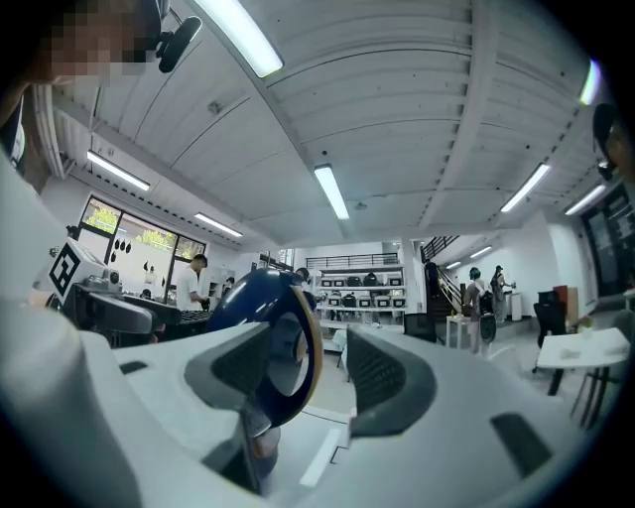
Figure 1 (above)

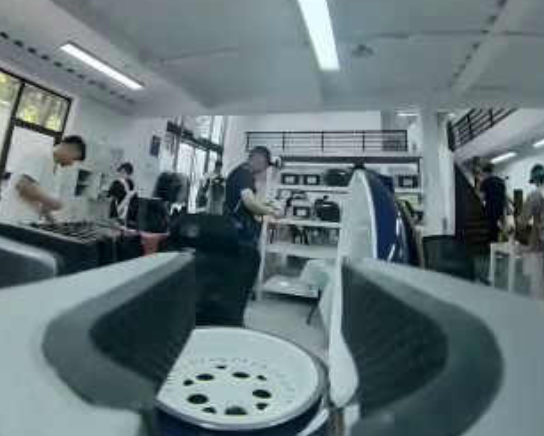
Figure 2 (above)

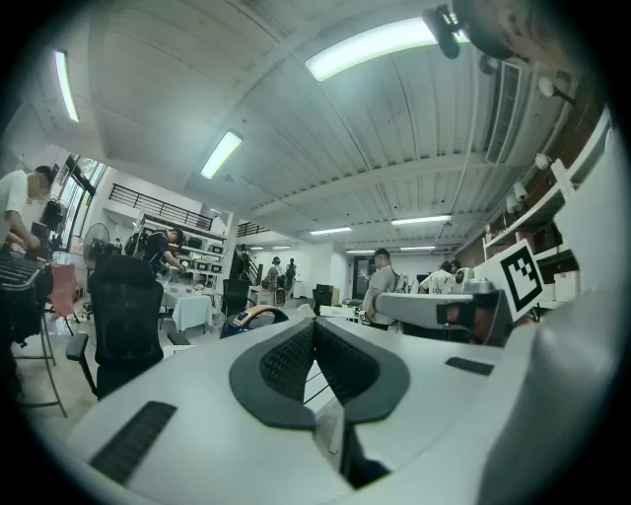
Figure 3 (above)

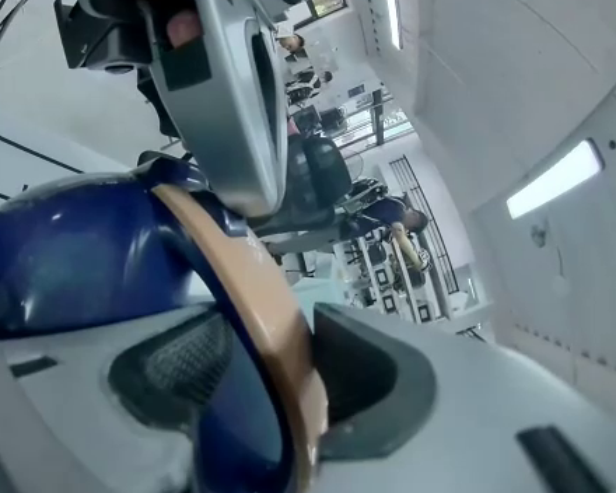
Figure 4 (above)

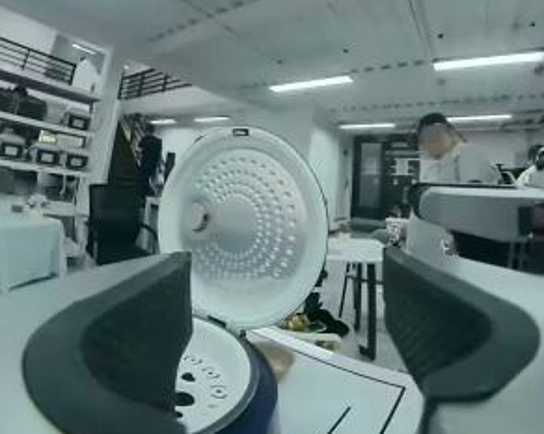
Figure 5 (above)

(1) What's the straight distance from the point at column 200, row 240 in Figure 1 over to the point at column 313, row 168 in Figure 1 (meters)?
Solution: 3.83
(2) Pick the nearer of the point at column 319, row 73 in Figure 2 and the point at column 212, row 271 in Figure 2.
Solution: point at column 212, row 271 in Figure 2
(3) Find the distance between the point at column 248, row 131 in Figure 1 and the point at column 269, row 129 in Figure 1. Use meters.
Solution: 0.23
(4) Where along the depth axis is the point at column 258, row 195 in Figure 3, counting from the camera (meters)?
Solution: 3.10
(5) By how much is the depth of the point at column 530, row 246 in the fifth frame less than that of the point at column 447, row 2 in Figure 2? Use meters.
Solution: 1.29
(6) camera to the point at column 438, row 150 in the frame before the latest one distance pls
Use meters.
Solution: 2.89
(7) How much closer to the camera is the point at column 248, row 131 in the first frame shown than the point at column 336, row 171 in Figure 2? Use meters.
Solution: 1.86
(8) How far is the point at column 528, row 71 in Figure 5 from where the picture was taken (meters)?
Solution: 2.58
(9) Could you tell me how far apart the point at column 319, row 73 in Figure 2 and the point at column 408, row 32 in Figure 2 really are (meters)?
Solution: 1.11
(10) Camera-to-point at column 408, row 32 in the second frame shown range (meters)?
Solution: 1.93
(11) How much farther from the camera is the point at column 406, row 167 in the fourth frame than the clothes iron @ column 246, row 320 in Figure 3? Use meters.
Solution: 6.42
